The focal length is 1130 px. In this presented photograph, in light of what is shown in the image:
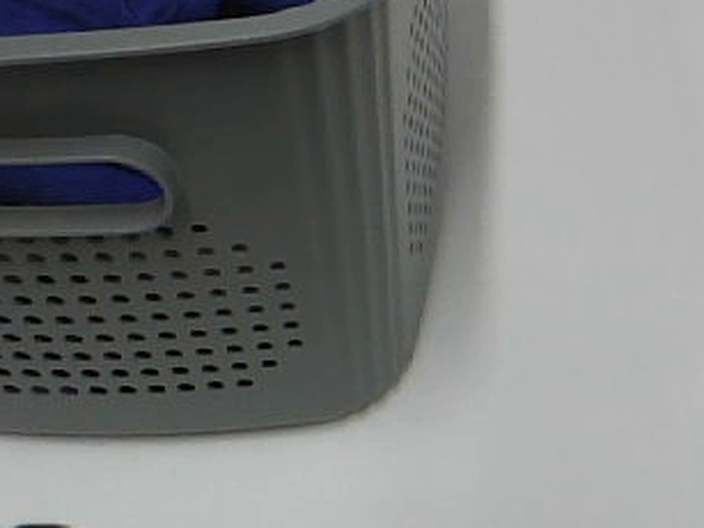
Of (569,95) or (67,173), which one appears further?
(569,95)

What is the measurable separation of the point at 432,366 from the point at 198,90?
0.182 m

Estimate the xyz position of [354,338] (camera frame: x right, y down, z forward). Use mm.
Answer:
(1, 26, 395)

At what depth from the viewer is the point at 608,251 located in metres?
0.479

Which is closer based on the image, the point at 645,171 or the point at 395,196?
the point at 395,196

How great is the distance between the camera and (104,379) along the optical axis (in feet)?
1.329

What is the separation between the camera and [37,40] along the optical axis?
0.294m

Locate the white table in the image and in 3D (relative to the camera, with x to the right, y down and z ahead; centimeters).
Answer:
(700,262), at (14.8, -0.1, 46.9)

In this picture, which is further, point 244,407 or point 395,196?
point 244,407

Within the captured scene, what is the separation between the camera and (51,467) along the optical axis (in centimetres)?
43.1

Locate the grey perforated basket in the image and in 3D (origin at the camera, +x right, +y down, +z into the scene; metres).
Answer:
[198, 262], at (-0.047, 0.000, 0.355)

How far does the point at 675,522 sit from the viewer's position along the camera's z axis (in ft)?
1.275

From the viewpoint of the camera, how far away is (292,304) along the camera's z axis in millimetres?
373

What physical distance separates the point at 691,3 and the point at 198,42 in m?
0.386

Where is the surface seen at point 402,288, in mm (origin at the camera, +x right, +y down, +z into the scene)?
(18, 9, 405)

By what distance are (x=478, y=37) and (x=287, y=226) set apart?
0.277m

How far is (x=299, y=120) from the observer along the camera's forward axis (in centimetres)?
31.3

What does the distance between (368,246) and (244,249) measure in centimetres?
4.0

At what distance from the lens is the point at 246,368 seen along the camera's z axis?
39.8 centimetres
